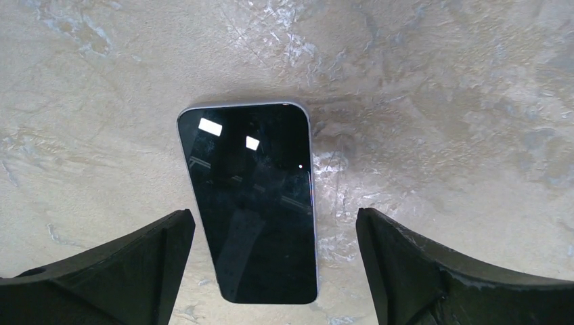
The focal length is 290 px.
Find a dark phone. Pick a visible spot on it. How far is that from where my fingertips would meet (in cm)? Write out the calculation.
Where the fingertips would meet: at (276, 214), depth ≈ 14.8 cm
Dark phone: at (254, 204), depth ≈ 17.3 cm
Ahead = object depth - fingertip depth = 17.3 - 14.8 = 2.5 cm
Right of the fingertips ≈ -1.4 cm
Down from the fingertips ≈ -0.2 cm
Total distance = √(ahead² + right² + down²) = √(2.5² + (-1.4)² + (-0.2)²) = 2.9 cm
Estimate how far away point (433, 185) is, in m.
0.17
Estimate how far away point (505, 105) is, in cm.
14.9
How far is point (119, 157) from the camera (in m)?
0.17
